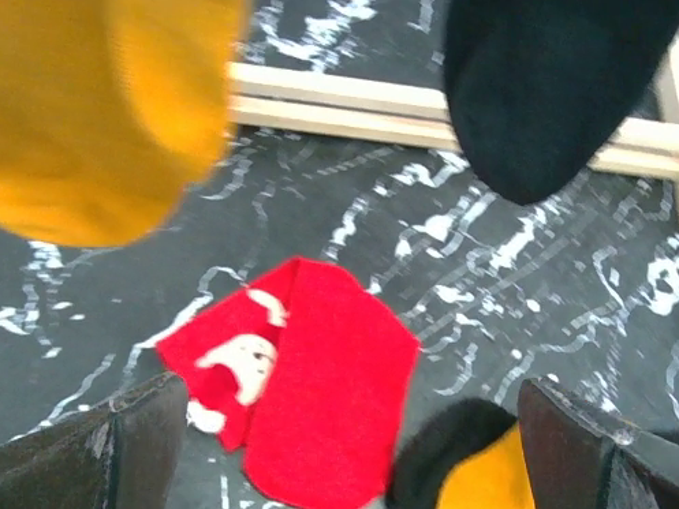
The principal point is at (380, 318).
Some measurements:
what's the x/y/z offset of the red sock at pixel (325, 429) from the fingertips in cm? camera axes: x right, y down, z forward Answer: (-2.2, 4.3, 17.4)
